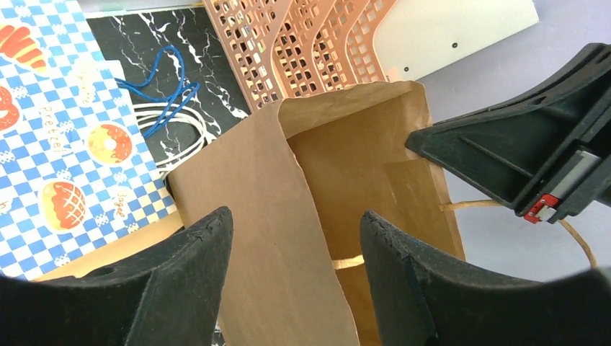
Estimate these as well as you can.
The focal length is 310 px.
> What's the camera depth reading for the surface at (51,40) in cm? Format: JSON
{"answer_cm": 33.4}
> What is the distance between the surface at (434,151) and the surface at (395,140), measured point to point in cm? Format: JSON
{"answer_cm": 3.1}
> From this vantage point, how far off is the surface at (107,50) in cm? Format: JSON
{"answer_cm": 39.4}
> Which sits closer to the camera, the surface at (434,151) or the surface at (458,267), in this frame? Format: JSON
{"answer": "surface at (458,267)"}
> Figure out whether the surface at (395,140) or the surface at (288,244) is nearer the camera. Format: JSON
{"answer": "surface at (288,244)"}
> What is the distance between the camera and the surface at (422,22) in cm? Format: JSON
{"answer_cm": 53.3}
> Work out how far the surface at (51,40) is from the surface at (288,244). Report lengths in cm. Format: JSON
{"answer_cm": 35.2}
